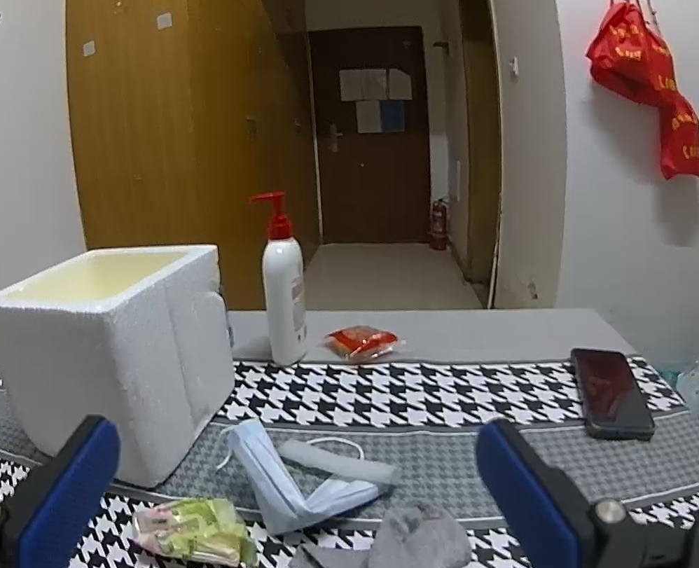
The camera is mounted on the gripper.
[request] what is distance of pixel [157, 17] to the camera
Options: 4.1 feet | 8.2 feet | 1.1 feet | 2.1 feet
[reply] 4.1 feet
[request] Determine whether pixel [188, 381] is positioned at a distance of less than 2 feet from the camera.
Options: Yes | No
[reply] Yes
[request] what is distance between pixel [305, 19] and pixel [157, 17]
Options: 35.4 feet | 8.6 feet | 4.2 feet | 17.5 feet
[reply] 8.6 feet
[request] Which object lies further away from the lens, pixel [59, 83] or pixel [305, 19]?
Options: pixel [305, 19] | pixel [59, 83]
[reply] pixel [305, 19]
